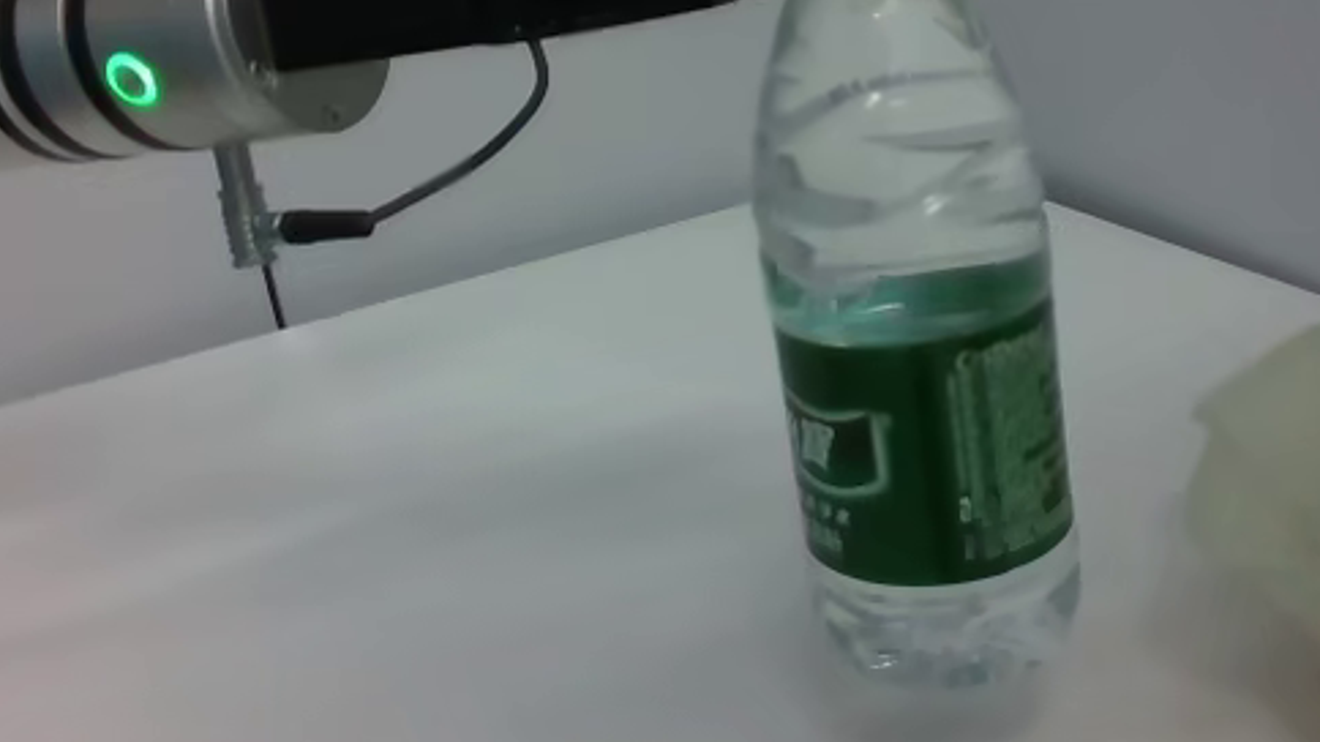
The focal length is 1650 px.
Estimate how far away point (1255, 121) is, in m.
0.65
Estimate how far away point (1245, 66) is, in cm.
64.9
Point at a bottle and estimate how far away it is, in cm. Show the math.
Pixel: (901, 192)
Edges: (764, 277), (1045, 240)
Size in the image = sqrt((1045 - 764)^2 + (277 - 240)^2) = 283 px
True size ≈ 5.8 cm
Distance from the camera = focal length * true size / size in the image = 1650 * 5.8 / 283 = 33.8 cm
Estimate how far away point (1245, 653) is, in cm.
41.6
